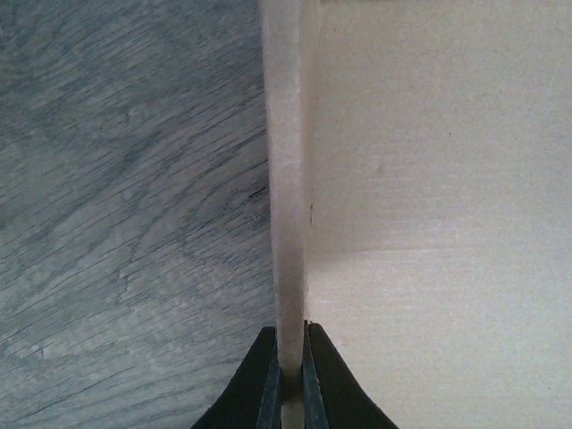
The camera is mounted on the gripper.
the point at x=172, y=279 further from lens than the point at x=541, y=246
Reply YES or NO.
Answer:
YES
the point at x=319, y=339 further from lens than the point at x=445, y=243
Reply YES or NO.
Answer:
NO
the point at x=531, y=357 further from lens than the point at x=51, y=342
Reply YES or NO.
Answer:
NO
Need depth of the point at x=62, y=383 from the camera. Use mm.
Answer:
174
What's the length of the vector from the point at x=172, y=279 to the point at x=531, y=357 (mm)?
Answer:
157
